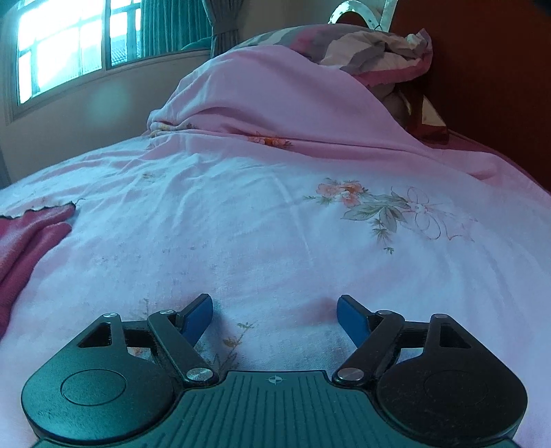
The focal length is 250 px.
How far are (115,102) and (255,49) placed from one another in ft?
4.376

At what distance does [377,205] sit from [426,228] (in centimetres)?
5.3

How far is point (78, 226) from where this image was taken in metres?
0.219

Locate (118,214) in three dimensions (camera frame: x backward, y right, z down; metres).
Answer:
(-0.232, -0.162, -0.025)

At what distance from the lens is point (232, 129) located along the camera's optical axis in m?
0.396

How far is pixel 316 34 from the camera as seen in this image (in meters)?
0.388

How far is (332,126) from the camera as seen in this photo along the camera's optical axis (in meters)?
0.358

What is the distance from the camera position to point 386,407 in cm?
4.3

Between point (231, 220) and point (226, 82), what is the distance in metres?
0.317

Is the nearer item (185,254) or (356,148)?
(185,254)

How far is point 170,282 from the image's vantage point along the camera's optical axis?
149 mm

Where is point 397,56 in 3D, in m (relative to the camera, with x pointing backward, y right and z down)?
(-0.406, 0.272, -0.399)

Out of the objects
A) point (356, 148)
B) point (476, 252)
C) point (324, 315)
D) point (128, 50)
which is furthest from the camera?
point (128, 50)

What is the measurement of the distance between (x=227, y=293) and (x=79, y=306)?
0.336 ft

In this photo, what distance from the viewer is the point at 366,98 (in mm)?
356

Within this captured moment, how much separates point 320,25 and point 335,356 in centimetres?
59.5

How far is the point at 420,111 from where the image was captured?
1.621 feet

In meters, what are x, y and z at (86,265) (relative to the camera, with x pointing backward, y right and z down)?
(-0.162, -0.148, 0.022)

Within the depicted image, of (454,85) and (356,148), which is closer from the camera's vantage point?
(356,148)

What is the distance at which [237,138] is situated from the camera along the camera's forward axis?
38.4 centimetres

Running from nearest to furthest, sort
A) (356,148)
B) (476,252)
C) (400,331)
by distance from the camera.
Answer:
(400,331) → (476,252) → (356,148)

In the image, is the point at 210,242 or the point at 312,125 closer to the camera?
the point at 210,242

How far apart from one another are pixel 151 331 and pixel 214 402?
4.1 centimetres
